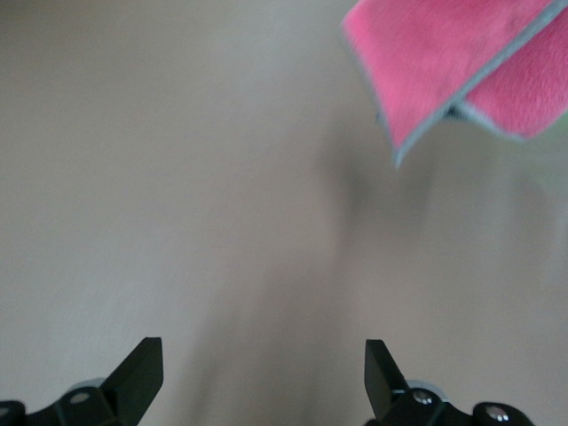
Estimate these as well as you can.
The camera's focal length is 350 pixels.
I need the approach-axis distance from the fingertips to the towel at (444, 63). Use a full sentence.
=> Only counting the approach direction, the towel at (444, 63) is forward of the fingertip plane by 32 millimetres.
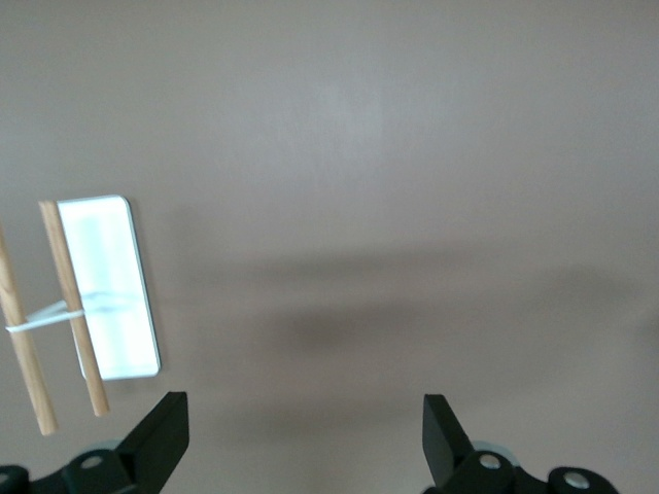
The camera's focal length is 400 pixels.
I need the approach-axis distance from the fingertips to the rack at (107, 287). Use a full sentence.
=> Only counting the approach direction, the rack at (107, 287) is forward of the fingertip plane by 349 millimetres.
